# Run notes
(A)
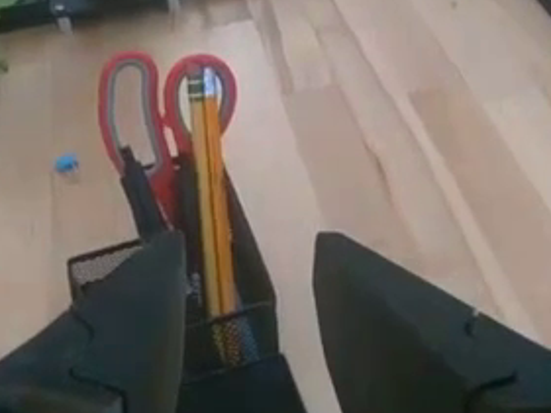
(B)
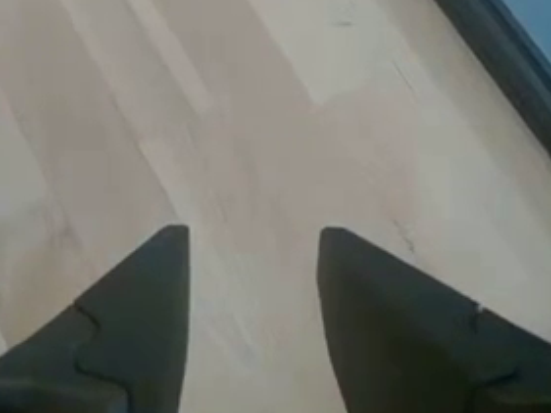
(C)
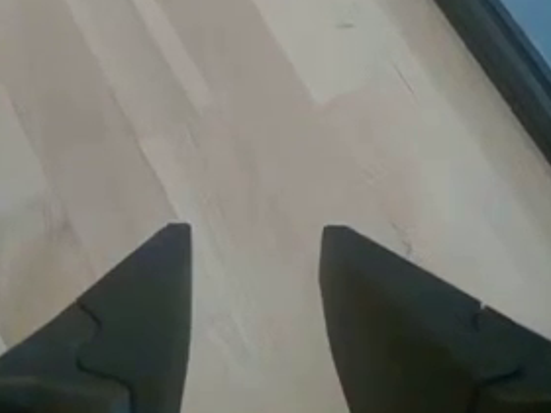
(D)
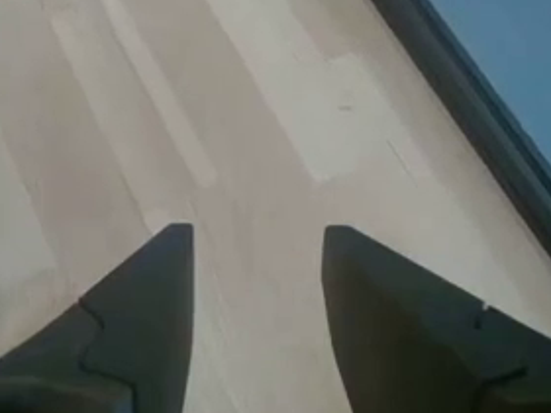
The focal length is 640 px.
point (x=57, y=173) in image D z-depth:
30.5 centimetres
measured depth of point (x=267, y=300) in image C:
29.2 centimetres
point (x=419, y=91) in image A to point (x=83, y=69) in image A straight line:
28.7 centimetres
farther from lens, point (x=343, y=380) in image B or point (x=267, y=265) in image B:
point (x=267, y=265) in image B
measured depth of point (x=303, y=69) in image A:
53.3 centimetres
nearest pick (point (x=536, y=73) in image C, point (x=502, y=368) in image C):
point (x=502, y=368) in image C
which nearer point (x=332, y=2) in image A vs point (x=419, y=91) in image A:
point (x=419, y=91) in image A
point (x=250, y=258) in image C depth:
29.6 centimetres
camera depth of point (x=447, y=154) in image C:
33.4 centimetres
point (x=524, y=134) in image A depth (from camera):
47.6 centimetres
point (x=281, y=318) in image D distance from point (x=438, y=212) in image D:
10.4 centimetres
